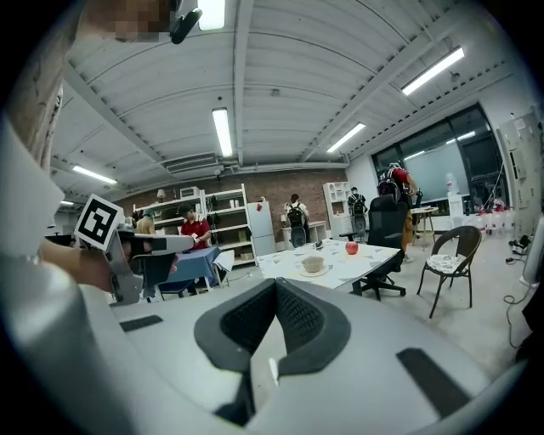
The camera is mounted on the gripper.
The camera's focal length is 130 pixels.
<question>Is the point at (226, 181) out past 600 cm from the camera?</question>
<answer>no</answer>
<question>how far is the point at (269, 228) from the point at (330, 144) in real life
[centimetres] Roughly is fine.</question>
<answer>291 cm</answer>
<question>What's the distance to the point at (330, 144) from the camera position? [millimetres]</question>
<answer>3272 mm</answer>
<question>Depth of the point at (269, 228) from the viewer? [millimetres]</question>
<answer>3088 mm</answer>
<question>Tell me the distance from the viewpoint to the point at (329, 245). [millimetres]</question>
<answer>1010 mm</answer>
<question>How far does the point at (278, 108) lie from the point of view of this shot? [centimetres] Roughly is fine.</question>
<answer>184 cm</answer>
